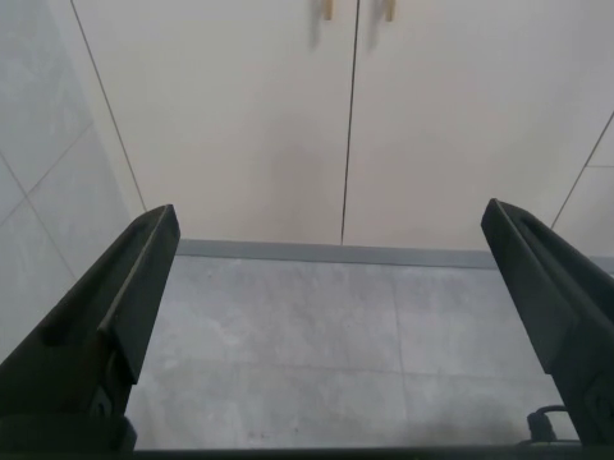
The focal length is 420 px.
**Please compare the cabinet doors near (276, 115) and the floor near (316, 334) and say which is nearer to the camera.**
cabinet doors

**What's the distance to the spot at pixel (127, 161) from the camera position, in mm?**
752

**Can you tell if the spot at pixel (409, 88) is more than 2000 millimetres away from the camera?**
no

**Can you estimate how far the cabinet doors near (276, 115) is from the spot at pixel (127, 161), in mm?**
295

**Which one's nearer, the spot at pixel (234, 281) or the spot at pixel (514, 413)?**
spot at pixel (514, 413)

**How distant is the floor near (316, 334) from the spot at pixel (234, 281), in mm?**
230

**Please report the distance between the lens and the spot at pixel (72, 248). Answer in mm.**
638

